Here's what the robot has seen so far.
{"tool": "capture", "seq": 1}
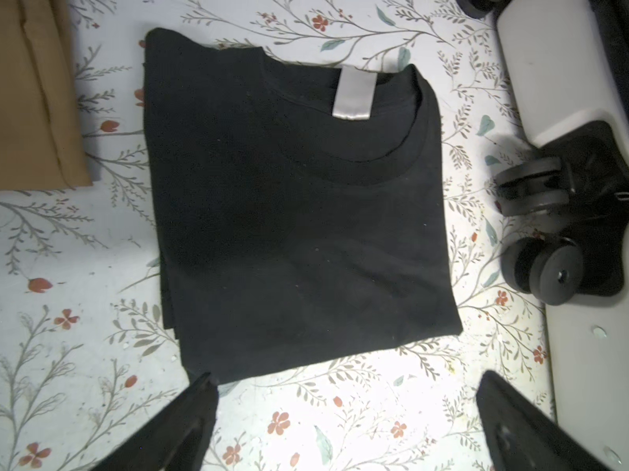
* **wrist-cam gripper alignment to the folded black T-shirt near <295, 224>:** 0.04 metres left and 0.00 metres up
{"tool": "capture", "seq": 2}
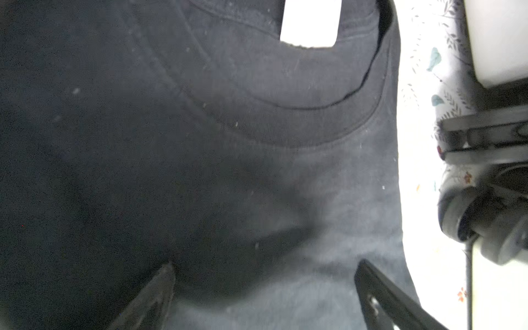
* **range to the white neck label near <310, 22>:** 0.10 metres
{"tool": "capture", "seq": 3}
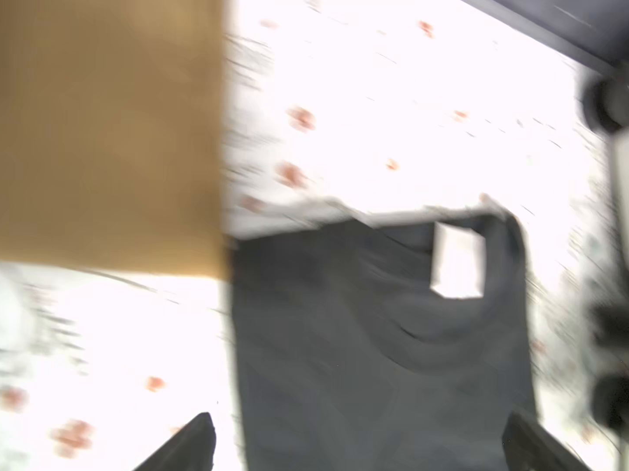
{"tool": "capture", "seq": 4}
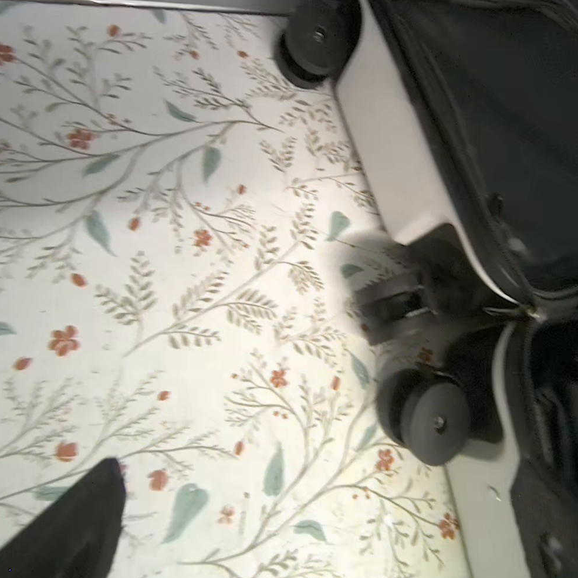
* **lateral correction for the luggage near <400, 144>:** right
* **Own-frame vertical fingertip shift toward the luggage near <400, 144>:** up
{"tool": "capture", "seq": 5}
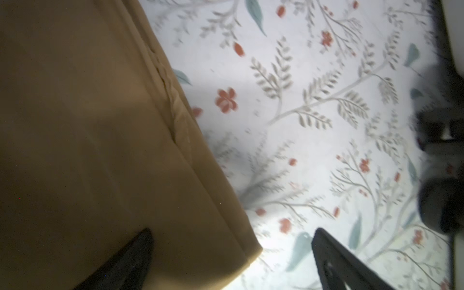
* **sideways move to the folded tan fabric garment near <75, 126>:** 0.08 metres left
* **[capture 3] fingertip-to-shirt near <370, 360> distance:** 0.09 metres
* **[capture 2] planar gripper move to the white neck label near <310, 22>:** 0.03 metres right and 0.11 metres up
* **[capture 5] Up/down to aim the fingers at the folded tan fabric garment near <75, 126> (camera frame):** up
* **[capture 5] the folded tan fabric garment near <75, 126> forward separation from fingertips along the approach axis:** 0.02 metres
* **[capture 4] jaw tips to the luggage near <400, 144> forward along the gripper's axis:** 0.25 metres
